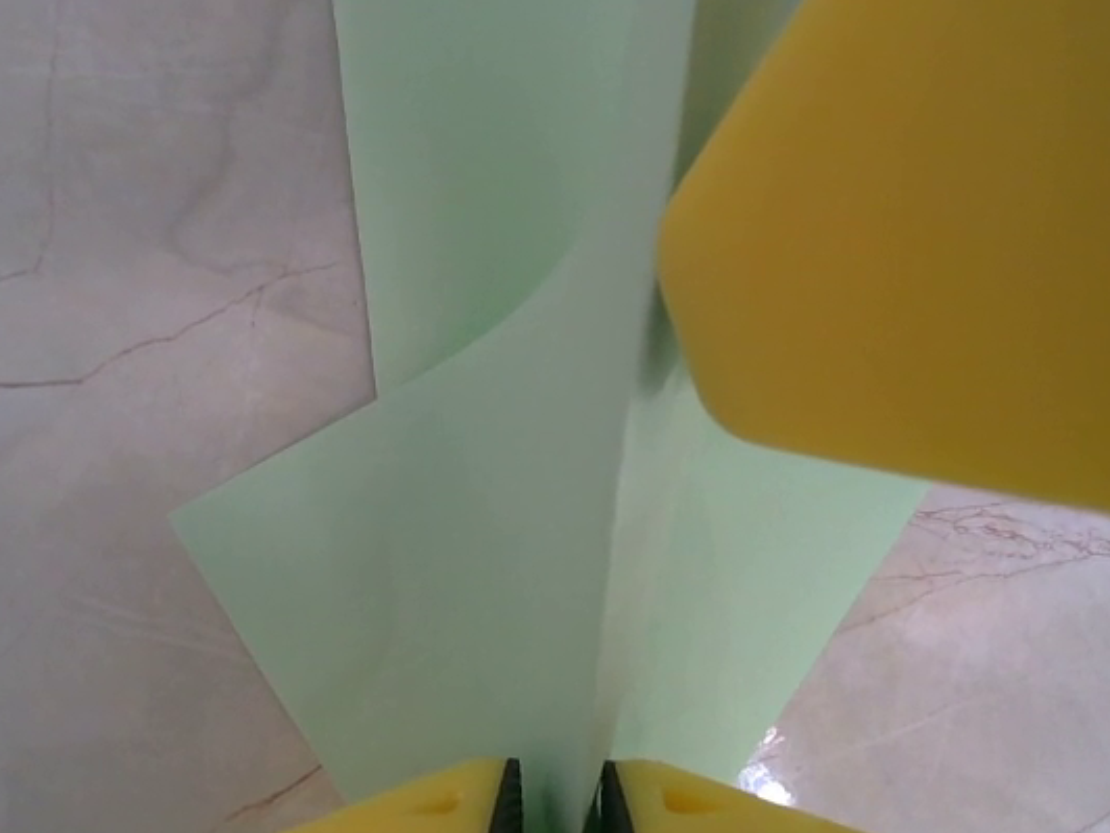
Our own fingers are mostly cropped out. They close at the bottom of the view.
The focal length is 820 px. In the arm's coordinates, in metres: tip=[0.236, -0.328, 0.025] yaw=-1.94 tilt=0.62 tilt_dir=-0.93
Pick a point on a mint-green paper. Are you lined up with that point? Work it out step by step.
Mint-green paper: pixel (526, 560)
Where the gripper would land, going straight down: (555, 797)
Error right in the image ≈ -0.002 m
Error up in the image ≈ 0.027 m
Image right, in the arm's axes = (cos(yaw), sin(yaw)) = (cos(-1.94), sin(-1.94)) = (-0.361, -0.933)
Image up, in the arm's axes = (-sin(yaw), cos(yaw)) = (0.933, -0.361)
Move = error right × image right + error up × image up = -0.002 × (-0.361, -0.933) + 0.027 × (0.933, -0.361) = (0.026, -0.008) m
Target = tip + move = (0.236, -0.328) + (0.026, -0.008) = (0.262, -0.336) m
Length of the move = √(0.026² + (-0.008)²) = 0.027 m
Lined up (within 0.02 m)? 0.027 ≥ 0.02, so no
